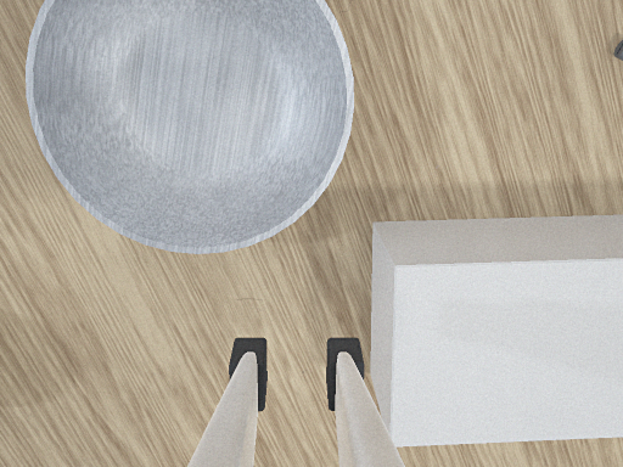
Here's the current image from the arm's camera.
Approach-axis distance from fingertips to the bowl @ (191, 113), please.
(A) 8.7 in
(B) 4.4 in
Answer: B
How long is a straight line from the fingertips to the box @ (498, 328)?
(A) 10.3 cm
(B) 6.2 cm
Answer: A
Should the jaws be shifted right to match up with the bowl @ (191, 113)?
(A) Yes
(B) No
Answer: B
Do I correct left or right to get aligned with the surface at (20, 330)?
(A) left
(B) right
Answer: A
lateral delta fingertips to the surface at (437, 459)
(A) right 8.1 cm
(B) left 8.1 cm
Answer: A
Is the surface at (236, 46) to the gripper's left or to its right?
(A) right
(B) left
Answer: B
